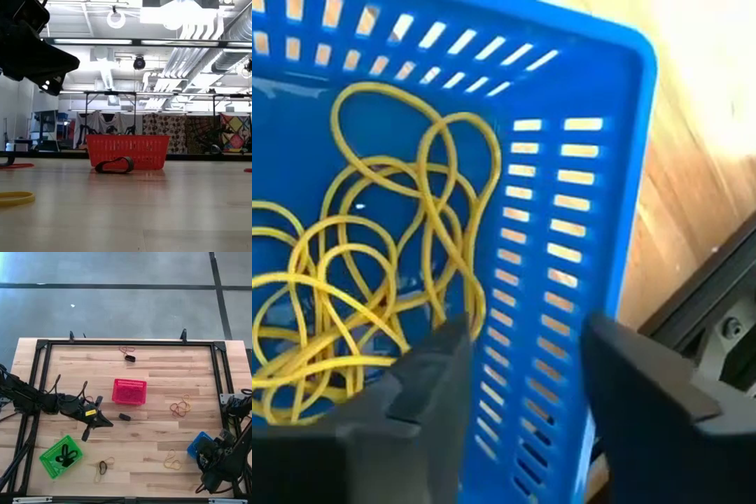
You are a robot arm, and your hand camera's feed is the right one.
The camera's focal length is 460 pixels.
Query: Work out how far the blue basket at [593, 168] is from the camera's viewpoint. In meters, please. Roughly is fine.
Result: 0.12 meters.
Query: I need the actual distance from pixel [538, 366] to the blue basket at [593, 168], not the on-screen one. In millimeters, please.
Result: 61 millimeters.
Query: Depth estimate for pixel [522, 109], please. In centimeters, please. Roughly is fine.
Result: 14 centimeters.
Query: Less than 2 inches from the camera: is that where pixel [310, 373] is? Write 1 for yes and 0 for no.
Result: 0
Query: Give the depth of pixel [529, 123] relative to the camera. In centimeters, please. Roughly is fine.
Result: 14 centimeters.
